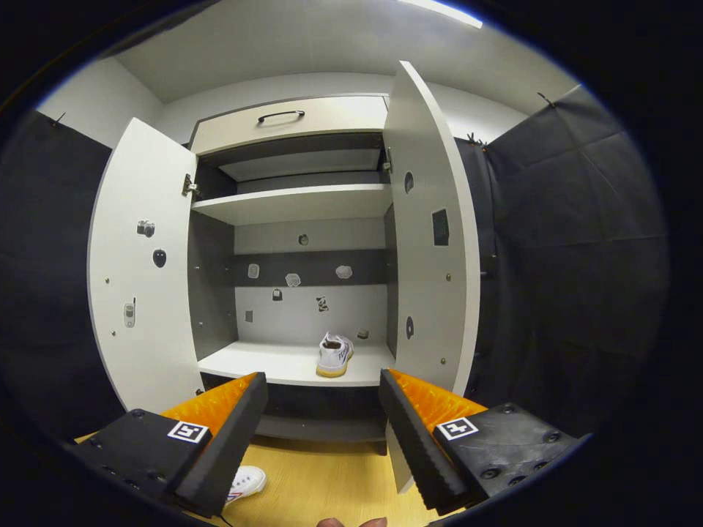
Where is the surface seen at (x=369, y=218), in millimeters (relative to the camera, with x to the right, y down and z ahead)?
(59, -163, 737)

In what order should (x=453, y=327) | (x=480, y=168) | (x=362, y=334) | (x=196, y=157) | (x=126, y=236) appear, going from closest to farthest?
(x=453, y=327) → (x=126, y=236) → (x=196, y=157) → (x=362, y=334) → (x=480, y=168)

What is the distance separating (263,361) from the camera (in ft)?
1.730

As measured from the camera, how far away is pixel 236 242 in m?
0.733

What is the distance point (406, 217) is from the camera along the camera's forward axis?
0.373 metres

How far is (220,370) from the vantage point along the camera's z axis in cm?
43.4

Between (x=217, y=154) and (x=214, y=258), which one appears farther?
(x=214, y=258)

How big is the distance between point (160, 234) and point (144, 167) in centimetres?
16.2

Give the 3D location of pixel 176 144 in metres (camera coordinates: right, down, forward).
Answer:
(-0.386, -0.319, 0.357)

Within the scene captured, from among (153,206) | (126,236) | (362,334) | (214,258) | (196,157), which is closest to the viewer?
(126,236)

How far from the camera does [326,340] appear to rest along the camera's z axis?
55.4 centimetres

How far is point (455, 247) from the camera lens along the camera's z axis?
209 mm

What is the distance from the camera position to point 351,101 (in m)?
0.473

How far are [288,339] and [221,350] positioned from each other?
8.67 inches

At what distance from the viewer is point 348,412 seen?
534 mm

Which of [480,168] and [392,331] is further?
[480,168]

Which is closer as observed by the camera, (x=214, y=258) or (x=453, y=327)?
(x=453, y=327)

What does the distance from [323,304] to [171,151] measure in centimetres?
64.0

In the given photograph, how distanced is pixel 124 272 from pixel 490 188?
142.9cm

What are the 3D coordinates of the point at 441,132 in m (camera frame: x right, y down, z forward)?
(0.100, -0.154, 0.197)

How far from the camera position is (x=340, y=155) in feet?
1.988

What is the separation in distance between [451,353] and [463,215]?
0.485 ft

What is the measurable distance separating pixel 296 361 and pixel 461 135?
146.3cm
